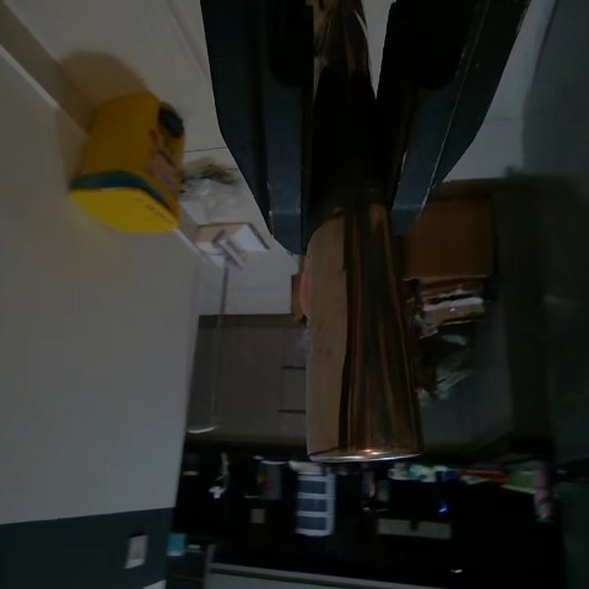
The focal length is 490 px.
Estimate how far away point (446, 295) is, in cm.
122.8
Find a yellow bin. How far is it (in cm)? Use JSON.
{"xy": [128, 183], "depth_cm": 93.2}
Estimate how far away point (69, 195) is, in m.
0.995
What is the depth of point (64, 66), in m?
0.953
